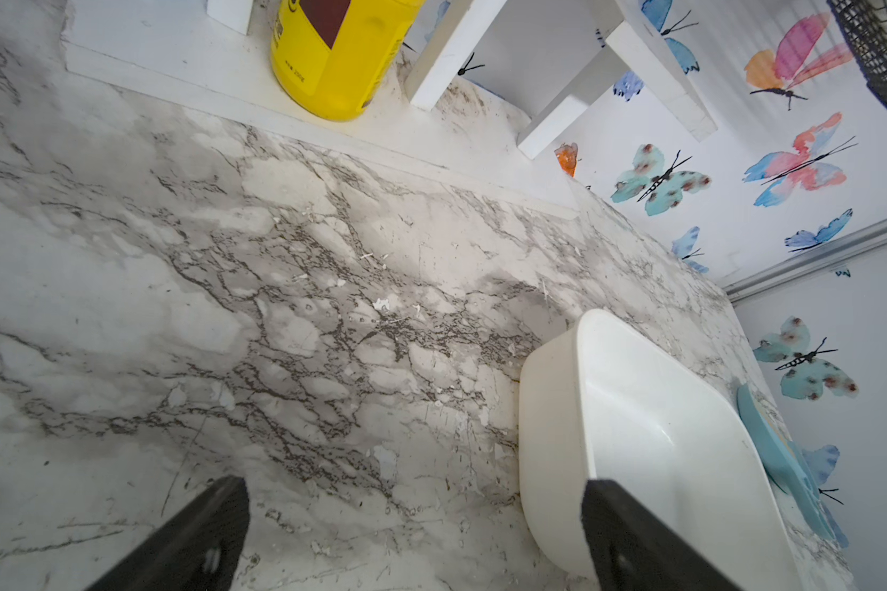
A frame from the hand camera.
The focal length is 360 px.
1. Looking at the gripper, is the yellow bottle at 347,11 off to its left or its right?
Left.
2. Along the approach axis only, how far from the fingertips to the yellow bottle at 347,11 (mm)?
About 174 mm.
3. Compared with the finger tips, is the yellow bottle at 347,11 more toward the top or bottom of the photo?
Top.
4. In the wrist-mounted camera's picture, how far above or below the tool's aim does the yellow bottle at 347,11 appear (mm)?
127 mm up.
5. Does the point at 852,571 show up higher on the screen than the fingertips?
No.
